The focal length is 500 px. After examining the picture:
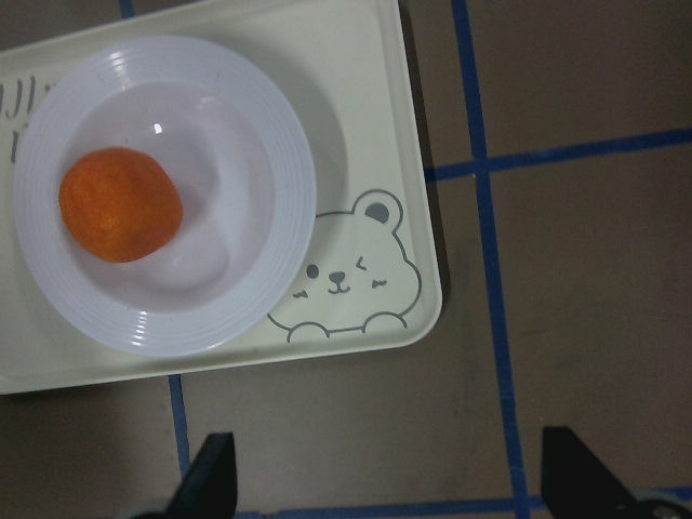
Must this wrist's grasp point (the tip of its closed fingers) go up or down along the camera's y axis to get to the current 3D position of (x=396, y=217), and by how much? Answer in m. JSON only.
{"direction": "up", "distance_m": 0.087}

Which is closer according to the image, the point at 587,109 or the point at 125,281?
the point at 587,109

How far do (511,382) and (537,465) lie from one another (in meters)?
0.061

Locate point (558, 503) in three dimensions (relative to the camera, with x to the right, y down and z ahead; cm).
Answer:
(5.7, 6.6, 13.5)

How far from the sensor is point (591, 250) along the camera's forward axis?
0.333 m

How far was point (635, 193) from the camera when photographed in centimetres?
32.7

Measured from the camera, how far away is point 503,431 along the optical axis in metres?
0.349

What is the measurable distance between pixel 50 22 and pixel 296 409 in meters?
0.350

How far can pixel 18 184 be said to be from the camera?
38.7cm

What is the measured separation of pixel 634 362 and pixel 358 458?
0.658 ft

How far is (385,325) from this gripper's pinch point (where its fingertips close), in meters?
0.197

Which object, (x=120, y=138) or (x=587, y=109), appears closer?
(x=587, y=109)

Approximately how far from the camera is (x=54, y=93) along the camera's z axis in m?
0.365

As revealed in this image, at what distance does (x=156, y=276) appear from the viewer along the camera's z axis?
38.0 cm

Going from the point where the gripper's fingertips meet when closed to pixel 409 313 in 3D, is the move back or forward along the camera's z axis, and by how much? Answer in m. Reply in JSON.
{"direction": "forward", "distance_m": 0.193}

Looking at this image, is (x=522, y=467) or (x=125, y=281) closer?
(x=522, y=467)

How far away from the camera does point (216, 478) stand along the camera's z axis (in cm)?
12.6

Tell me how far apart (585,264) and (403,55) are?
18.6 cm

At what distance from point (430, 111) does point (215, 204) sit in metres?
0.167

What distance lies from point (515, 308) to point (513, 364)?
3.9cm

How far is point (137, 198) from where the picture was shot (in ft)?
1.079

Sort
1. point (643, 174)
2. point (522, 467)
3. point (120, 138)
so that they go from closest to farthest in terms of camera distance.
point (643, 174) → point (522, 467) → point (120, 138)

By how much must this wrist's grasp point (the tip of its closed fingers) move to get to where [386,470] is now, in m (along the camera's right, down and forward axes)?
(0.016, 0.095, 0.204)

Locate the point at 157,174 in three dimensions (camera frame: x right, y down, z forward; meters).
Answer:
(-0.132, -0.059, 0.347)

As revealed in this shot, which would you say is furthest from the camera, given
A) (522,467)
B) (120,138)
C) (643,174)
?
(120,138)

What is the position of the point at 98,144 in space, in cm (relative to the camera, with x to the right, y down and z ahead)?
(-18.8, -8.7, 37.9)

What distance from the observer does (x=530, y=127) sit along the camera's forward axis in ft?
1.097
